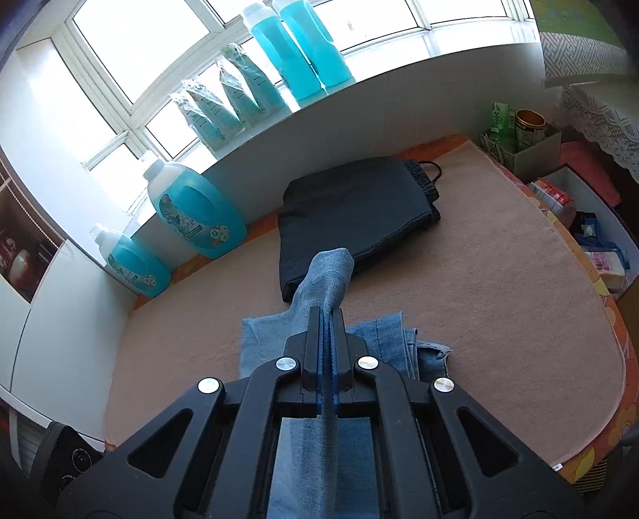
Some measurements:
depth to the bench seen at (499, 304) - 21.7 centimetres
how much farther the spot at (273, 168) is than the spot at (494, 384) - 32.2 centimetres
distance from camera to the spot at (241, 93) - 47.5 centimetres
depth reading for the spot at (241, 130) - 56.2 centimetres
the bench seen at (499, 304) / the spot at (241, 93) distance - 64.0 centimetres
